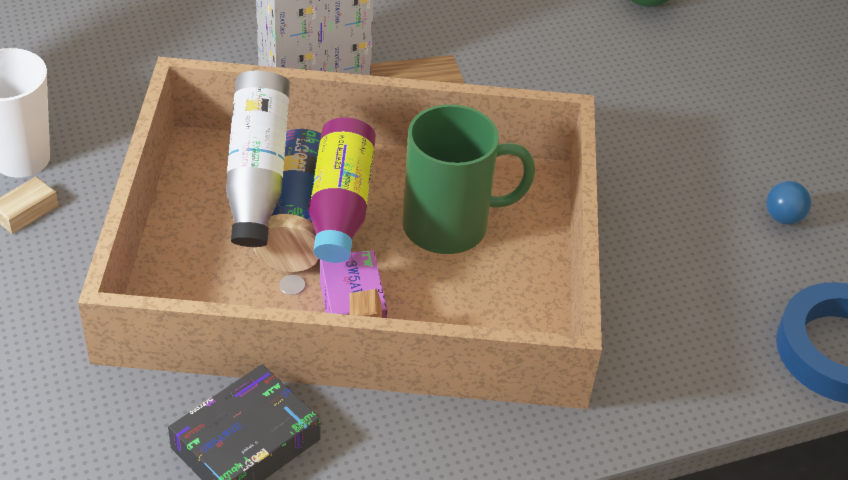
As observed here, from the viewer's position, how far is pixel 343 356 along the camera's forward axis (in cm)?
104.9

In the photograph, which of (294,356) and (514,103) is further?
(514,103)

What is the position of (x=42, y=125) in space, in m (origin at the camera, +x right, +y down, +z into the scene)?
(-0.338, -0.101, 1.191)

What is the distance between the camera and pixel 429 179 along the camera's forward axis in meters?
1.122

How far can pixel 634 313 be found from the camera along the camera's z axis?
3.771 feet

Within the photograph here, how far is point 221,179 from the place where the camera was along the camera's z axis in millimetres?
1228

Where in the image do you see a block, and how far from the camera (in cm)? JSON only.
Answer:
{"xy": [26, 204], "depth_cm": 116.8}

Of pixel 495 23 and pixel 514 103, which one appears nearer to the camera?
pixel 514 103

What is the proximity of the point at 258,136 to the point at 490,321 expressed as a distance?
24.7 centimetres

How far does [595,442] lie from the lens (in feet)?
3.458

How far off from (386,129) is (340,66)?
0.091m

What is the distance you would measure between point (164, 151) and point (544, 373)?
16.72 inches

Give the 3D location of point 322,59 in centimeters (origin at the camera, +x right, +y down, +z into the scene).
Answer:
(-9.7, -17.3, 128.9)

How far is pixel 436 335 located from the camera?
3.355ft

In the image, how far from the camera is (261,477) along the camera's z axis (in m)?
1.006

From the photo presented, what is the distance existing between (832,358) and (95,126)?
700 mm

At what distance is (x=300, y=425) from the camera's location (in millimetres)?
1013

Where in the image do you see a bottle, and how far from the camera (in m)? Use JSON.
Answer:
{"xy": [341, 186], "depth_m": 1.098}
